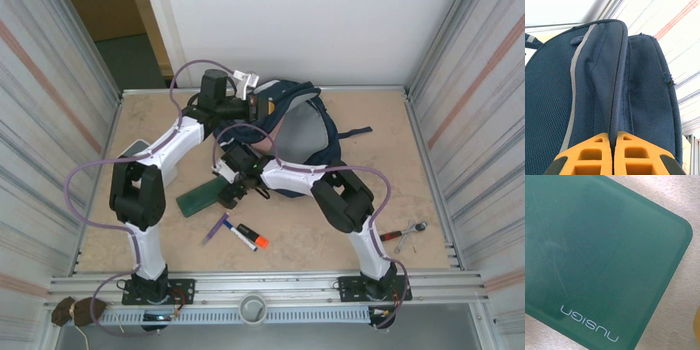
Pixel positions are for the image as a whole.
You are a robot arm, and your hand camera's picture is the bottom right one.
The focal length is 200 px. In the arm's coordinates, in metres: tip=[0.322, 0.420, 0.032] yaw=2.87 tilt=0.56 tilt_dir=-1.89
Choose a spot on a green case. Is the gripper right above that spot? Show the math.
Green case: at (556, 232)
Going straight down, the gripper lands at: (591, 314)
Error right in the image ~ -0.017 m
Error up in the image ~ 0.038 m
Image right, in the arm's axes = (cos(yaw), sin(yaw)) = (cos(2.87), sin(2.87)) = (-0.963, 0.268)
Image up, in the arm's axes = (-sin(yaw), cos(yaw)) = (-0.268, -0.963)
Move = error right * image right + error up * image up = -0.017 * (-0.963, 0.268) + 0.038 * (-0.268, -0.963) = (0.006, -0.041) m
New position = tip + move = (0.322, 0.420) + (0.006, -0.041) = (0.328, 0.379) m
Length of the move = sqrt(0.006**2 + (-0.041)**2) = 0.041 m
Lined up (within 0.02 m)? 0.041 >= 0.02, so no
